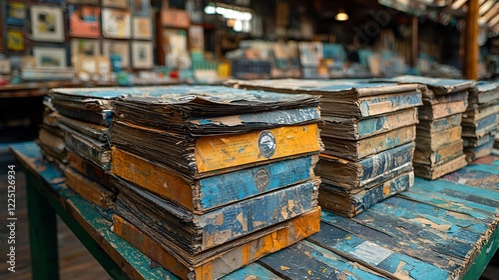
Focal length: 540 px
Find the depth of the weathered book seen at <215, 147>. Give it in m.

Along the camera's viewing axis, the weathered book seen at <215, 147> is 0.888 metres out.

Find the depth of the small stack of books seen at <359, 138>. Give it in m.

Along the camera's viewing axis, the small stack of books seen at <359, 138> is 1.141 metres out.

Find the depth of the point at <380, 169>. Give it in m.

Along the camera's viewing axis, the point at <380, 169> is 1.222 metres out.

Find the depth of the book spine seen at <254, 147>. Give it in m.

Along the camera's viewing axis, the book spine seen at <254, 147> is 0.941 metres out.

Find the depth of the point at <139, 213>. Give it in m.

Along the camera's viewing axis, the point at <139, 213> is 1.023 metres out.

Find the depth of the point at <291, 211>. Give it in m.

Along the camera's viewing axis, the point at <291, 211> is 1.017 metres out.

